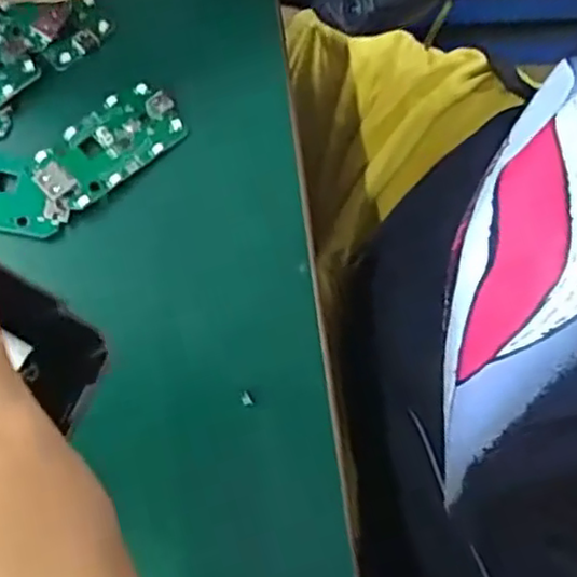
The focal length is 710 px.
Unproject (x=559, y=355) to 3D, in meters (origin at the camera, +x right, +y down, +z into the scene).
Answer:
(0.083, 0.021, 0.227)

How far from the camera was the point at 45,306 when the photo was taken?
0.600 ft

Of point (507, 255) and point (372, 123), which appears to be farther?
point (372, 123)

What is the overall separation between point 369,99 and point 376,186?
0.192 ft

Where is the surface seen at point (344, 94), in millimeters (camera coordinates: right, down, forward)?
(35, -124, 462)

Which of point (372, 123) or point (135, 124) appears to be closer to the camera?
point (135, 124)

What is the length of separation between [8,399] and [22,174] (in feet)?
0.520

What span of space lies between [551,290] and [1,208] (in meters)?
0.201

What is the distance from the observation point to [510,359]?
236mm

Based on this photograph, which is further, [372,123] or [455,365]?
[372,123]

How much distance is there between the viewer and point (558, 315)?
23.4cm

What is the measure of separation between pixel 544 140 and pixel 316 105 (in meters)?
0.227

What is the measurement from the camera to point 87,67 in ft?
0.963

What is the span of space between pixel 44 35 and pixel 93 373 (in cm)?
17.4

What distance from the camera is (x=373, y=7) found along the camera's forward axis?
29.1 cm

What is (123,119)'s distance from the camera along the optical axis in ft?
0.942

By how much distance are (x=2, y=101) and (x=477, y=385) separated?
0.681 ft

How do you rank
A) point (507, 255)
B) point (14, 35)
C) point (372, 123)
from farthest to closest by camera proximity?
point (372, 123)
point (14, 35)
point (507, 255)

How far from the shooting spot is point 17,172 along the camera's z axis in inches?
10.80

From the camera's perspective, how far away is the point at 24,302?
7.16 inches

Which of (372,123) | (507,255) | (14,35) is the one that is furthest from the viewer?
(372,123)

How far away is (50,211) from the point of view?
271 mm

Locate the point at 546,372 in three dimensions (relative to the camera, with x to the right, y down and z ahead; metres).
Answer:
(0.078, 0.026, 0.227)
